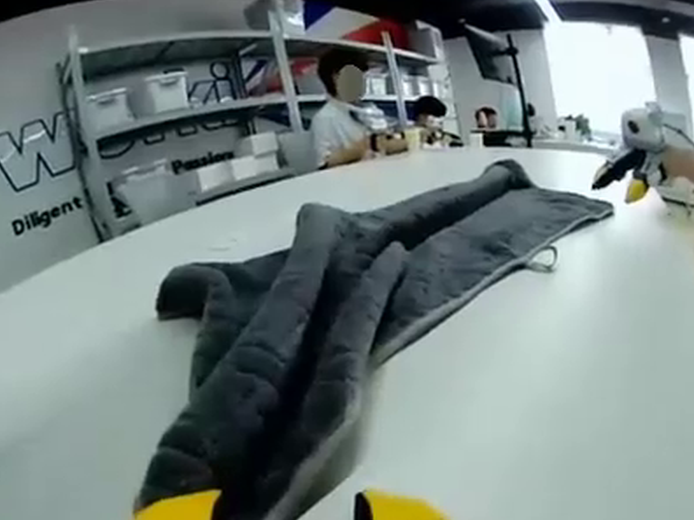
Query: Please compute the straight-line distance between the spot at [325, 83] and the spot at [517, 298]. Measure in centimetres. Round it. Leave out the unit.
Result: 183
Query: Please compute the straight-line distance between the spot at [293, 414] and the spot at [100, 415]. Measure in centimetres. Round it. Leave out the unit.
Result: 14
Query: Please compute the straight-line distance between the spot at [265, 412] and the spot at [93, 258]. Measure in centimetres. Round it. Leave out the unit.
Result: 79
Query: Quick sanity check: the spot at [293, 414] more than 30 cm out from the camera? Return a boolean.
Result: False
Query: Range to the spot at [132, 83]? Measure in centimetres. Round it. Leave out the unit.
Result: 219
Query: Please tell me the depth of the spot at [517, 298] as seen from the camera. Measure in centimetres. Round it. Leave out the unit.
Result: 25
